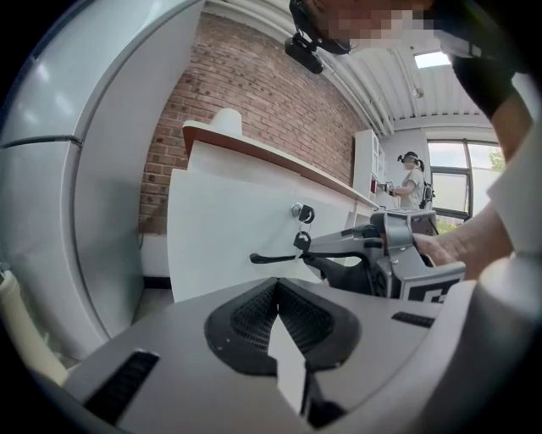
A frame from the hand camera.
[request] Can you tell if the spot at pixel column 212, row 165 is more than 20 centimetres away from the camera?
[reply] yes
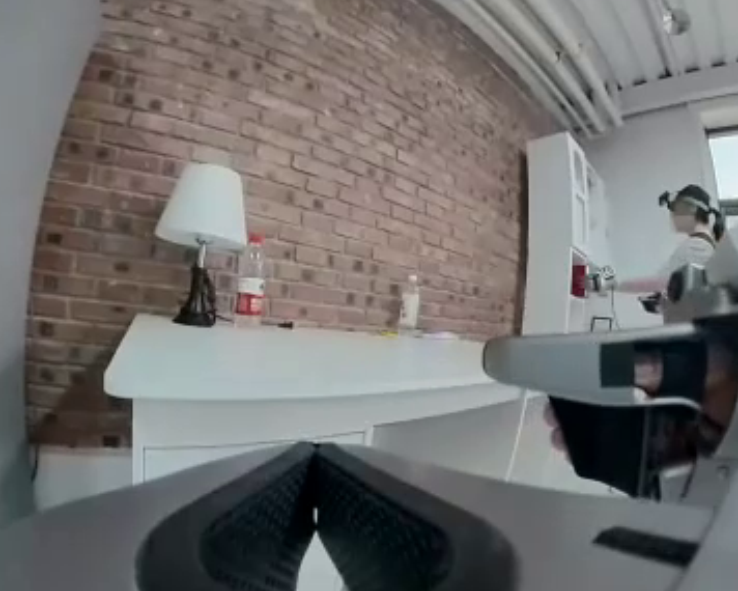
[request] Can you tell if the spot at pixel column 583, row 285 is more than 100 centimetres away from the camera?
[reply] yes
